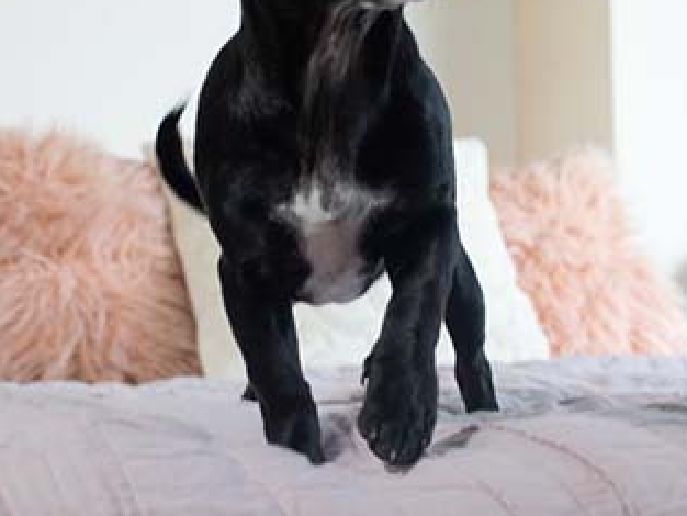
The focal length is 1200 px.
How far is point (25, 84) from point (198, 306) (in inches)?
28.4

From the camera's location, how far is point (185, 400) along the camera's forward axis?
2.60ft

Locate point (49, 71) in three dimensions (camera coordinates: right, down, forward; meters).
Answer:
(-0.51, -0.32, 2.05)

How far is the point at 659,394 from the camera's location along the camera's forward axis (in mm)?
869

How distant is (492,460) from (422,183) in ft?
0.47

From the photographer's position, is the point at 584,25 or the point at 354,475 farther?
the point at 584,25

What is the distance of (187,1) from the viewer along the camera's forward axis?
2.11 metres

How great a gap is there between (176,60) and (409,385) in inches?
63.5

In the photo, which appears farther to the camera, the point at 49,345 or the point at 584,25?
the point at 584,25

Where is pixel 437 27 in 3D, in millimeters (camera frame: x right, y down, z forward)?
(182, -447, 2353)

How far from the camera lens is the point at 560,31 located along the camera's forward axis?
2.32 metres

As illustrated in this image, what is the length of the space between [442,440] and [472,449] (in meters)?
0.02

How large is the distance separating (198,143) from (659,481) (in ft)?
0.94

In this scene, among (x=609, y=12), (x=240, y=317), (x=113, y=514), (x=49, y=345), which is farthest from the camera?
(x=609, y=12)

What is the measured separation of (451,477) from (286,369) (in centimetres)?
10

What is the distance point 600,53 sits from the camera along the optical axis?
2237mm

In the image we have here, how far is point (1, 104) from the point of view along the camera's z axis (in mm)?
2020

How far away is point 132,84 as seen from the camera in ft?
6.88

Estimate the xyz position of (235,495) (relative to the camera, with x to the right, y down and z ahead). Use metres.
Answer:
(-0.05, 0.11, 0.54)

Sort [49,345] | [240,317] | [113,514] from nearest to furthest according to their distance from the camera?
1. [113,514]
2. [240,317]
3. [49,345]

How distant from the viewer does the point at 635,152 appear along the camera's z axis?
227cm

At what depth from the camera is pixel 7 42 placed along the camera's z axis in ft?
6.65

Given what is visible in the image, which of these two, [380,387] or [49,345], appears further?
[49,345]
